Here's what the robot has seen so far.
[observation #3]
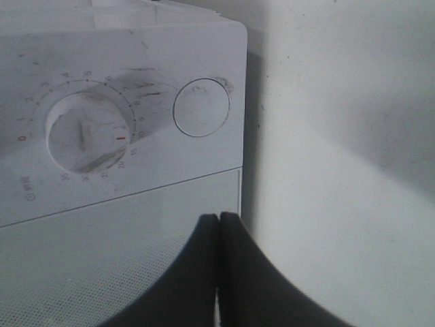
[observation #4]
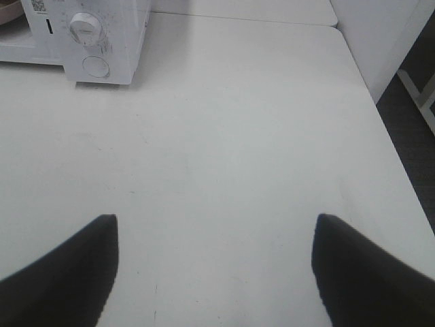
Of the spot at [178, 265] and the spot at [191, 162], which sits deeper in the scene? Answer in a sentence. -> When the spot at [178, 265] and the spot at [191, 162] are compared by camera distance, the farther is the spot at [191, 162].
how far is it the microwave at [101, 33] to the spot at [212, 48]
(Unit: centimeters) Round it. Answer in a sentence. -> The real-world distance between the microwave at [101, 33] and the spot at [212, 48] is approximately 22 centimetres.
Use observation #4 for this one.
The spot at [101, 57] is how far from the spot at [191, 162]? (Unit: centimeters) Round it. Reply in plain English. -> Straight-line distance, the spot at [191, 162] to the spot at [101, 57]: 19 centimetres.
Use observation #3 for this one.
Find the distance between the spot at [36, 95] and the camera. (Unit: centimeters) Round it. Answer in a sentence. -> As far as I can tell, the spot at [36, 95] is 16 centimetres from the camera.
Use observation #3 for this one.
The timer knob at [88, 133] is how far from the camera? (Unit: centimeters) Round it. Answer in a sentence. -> From the lens, the timer knob at [88, 133] is about 16 centimetres away.
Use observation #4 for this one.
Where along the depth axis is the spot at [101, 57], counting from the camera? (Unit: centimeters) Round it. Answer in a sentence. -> Along the camera's viewing axis, the spot at [101, 57] is 47 centimetres out.
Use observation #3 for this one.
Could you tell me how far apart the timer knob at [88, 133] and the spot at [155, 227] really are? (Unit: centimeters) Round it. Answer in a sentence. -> From the timer knob at [88, 133] to the spot at [155, 227] it is 9 centimetres.
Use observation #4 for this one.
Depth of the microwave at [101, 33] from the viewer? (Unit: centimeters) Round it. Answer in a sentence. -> Looking through the camera, the microwave at [101, 33] is about 44 centimetres away.
